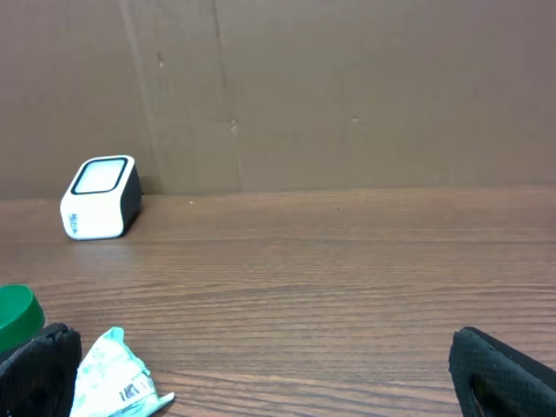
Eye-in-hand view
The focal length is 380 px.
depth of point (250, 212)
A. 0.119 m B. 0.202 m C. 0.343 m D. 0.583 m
D.
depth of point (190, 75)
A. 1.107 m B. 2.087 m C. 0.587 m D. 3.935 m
C.
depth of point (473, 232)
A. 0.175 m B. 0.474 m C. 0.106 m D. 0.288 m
B.
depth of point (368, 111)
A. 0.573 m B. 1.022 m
A.
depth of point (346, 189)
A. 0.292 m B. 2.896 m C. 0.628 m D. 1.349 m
C.
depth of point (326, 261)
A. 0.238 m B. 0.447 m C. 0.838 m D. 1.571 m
B.
